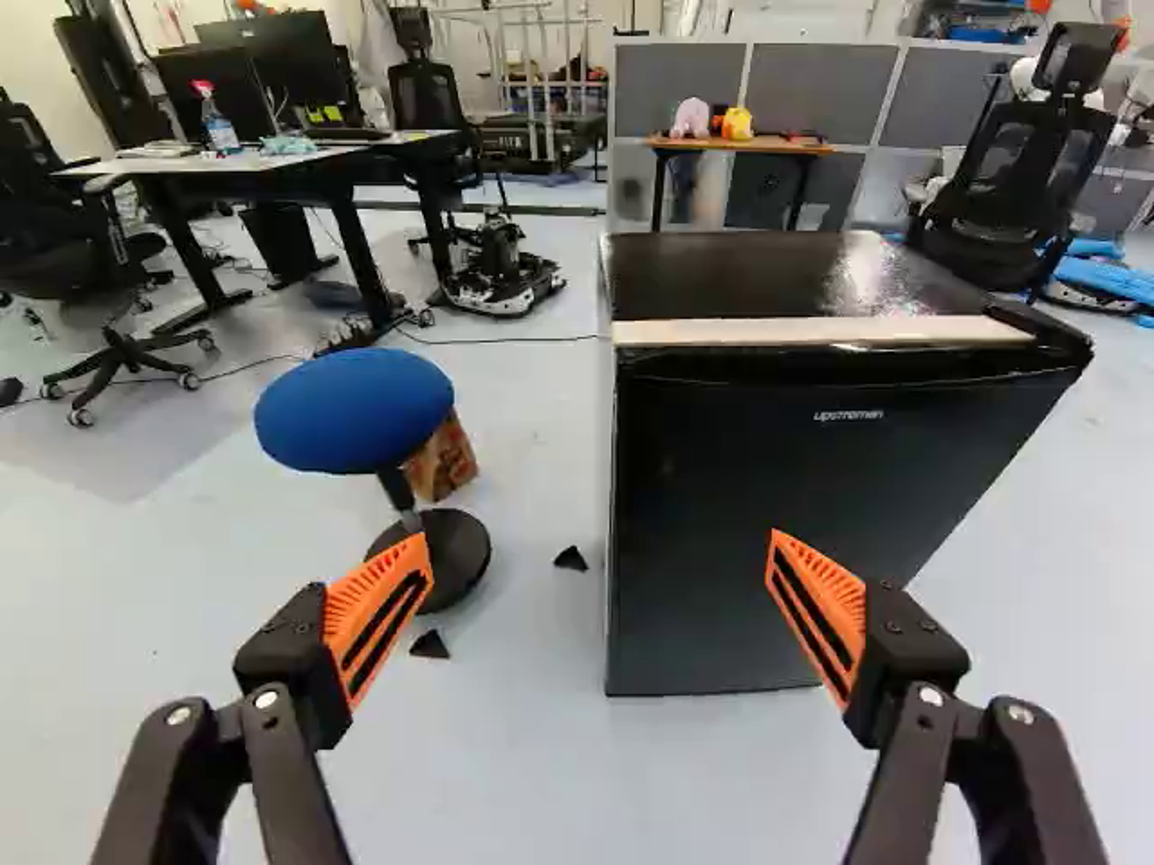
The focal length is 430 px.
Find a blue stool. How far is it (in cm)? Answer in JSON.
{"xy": [350, 413], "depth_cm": 70.8}
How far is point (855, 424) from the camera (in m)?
0.440
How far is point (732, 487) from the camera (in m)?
0.494
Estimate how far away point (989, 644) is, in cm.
96.3
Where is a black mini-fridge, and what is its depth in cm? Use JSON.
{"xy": [819, 388], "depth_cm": 41.0}
